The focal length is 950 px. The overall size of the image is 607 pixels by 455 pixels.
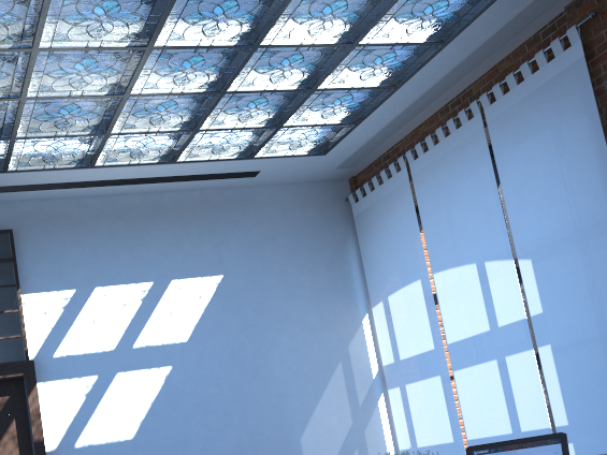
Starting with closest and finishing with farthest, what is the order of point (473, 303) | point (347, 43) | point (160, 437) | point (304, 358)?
point (347, 43), point (473, 303), point (160, 437), point (304, 358)

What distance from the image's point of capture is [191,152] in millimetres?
8695

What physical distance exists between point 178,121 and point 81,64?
4.85 ft

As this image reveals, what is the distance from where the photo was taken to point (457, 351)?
8580mm

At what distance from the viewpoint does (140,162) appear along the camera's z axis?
867 cm

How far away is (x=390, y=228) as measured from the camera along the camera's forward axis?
31.3ft

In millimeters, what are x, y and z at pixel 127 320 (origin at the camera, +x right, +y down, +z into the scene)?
(-1702, 895, 9071)

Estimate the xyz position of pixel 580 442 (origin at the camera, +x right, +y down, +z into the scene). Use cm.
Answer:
(205, 160, 715)

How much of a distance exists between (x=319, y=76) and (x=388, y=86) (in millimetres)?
745

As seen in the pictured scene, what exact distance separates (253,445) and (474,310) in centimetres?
256

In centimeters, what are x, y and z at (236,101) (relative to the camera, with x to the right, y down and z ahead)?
(-54, -101, 772)

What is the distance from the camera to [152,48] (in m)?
6.49

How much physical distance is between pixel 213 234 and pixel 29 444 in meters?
2.78

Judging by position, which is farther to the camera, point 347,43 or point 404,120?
point 404,120

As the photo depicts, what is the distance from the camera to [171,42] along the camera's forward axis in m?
6.48

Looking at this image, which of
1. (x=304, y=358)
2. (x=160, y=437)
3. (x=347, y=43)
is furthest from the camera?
(x=304, y=358)

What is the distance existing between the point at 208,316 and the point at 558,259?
3.59 meters

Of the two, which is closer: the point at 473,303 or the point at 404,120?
the point at 473,303

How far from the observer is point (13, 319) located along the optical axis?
861cm

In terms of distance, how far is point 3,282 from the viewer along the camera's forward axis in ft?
28.5

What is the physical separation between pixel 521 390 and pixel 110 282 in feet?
12.9

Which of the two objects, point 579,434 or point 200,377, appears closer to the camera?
point 579,434

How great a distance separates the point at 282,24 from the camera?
21.5 ft
